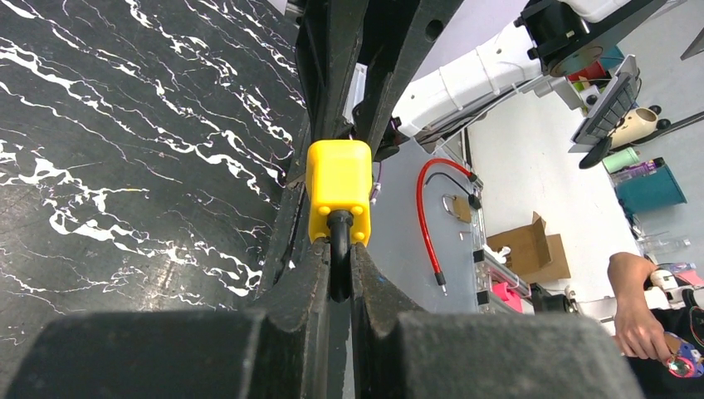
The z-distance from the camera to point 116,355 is 31 mm.
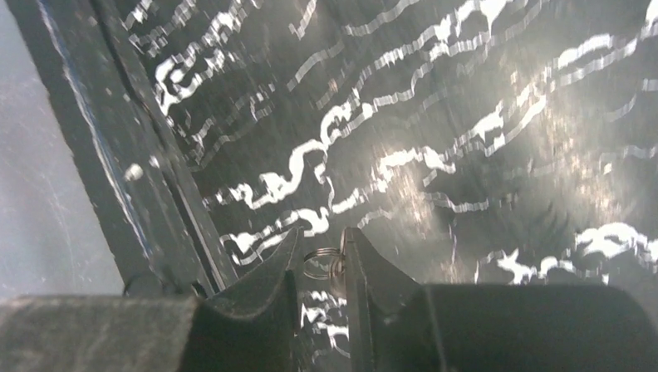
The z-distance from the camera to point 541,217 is 211 mm.
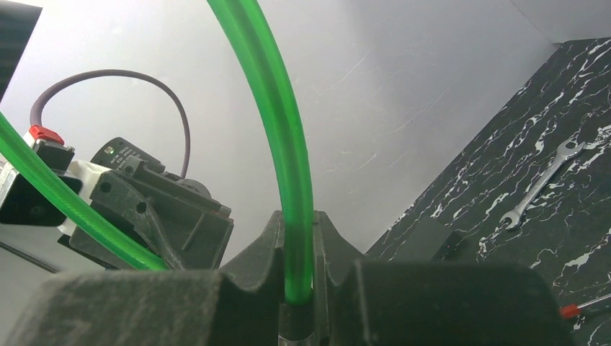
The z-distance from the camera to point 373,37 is 707 mm.
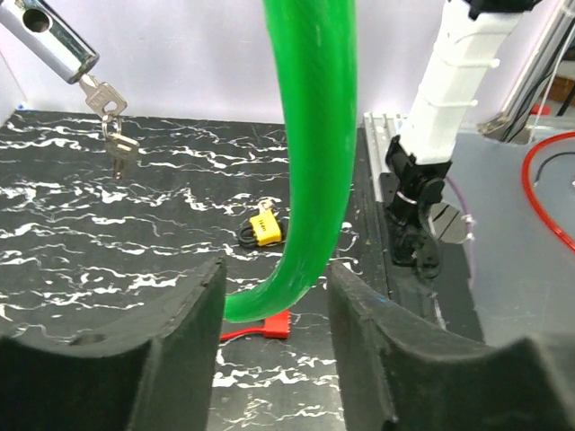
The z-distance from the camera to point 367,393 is 82 mm.
